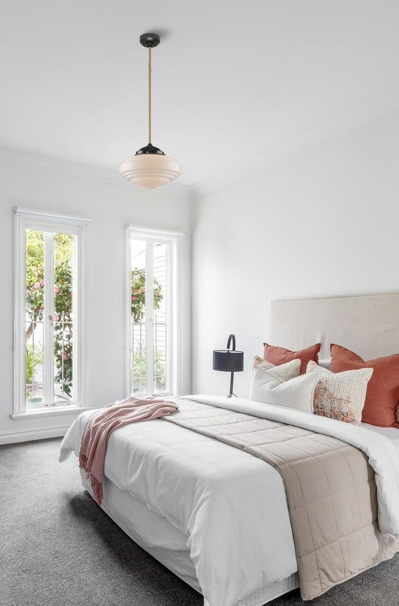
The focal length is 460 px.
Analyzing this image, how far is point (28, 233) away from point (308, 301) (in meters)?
2.79

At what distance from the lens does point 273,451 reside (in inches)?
86.4

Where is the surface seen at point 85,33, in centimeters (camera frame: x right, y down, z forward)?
(-64, -151, 258)

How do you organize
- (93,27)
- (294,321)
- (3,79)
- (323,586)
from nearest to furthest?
(323,586)
(93,27)
(3,79)
(294,321)

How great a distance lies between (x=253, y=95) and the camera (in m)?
3.32

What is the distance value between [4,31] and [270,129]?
2.17m

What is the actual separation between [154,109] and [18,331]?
241 cm

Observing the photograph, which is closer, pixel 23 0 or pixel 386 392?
pixel 23 0

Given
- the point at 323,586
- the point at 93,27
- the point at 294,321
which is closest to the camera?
the point at 323,586

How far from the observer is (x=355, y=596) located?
2039 mm

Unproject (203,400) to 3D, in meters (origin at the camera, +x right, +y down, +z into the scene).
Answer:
(0.03, 0.72, 3.39)

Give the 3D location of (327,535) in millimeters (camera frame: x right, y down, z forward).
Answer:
(565, 1023, 2027)

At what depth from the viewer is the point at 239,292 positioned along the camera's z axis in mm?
4848

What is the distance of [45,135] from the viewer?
4.03m

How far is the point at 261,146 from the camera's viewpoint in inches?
169

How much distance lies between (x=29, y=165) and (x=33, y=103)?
118 cm

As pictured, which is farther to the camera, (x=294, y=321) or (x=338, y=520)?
(x=294, y=321)

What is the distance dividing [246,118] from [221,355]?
2110 mm

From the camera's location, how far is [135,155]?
2.80 meters

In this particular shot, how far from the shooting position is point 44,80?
308 cm

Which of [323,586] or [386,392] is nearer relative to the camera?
[323,586]

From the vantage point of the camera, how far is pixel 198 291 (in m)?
5.47

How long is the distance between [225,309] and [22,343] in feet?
6.88
